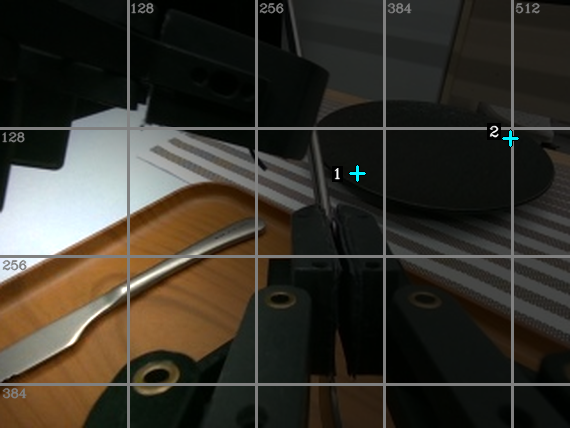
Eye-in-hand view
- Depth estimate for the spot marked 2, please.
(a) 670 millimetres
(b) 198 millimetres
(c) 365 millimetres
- (c)
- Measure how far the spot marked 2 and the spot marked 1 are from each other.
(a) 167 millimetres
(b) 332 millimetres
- (a)
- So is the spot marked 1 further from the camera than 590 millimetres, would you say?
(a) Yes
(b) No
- (b)
